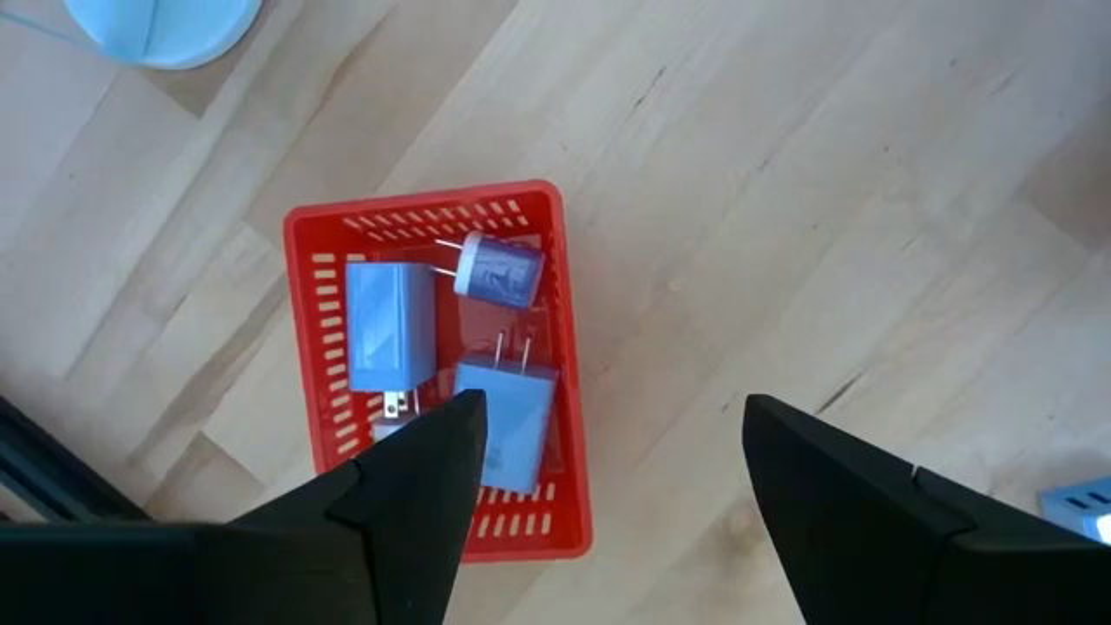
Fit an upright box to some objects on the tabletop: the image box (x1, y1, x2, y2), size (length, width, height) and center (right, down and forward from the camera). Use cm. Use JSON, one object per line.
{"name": "blue box", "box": [345, 262, 436, 392], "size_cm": [5.3, 2.9, 5.2], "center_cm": [-7.0, 0.4, 25.8]}

